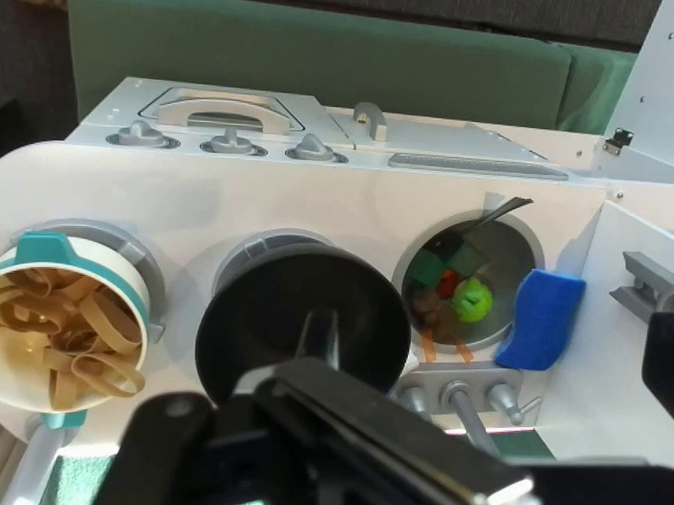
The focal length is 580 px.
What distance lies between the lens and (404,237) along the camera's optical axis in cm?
53.1

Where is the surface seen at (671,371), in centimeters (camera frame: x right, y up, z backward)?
(8.7, -3.1, -14.4)

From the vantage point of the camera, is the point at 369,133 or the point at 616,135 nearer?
the point at 369,133

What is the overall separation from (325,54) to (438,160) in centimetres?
35.7

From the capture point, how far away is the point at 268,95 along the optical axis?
80.0 centimetres

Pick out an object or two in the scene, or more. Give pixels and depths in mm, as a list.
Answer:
- blue sponge (542, 319): 578 mm
- sink (507, 311): 587 mm

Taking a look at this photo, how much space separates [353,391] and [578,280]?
0.524m

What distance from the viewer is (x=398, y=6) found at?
1.224 m

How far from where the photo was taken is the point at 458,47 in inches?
33.97

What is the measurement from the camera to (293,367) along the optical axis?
11.4 cm

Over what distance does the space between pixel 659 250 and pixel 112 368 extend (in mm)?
456

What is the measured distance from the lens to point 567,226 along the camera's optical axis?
557 mm

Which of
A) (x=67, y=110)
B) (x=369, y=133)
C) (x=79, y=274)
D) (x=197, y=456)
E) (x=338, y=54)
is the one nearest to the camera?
(x=197, y=456)

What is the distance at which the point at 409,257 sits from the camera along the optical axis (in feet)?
1.774

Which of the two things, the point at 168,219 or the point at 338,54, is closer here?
the point at 168,219

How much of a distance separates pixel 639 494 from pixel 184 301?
1.547 ft

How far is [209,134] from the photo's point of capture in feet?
1.754

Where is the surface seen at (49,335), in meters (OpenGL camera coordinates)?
(-0.216, -0.063, -0.456)
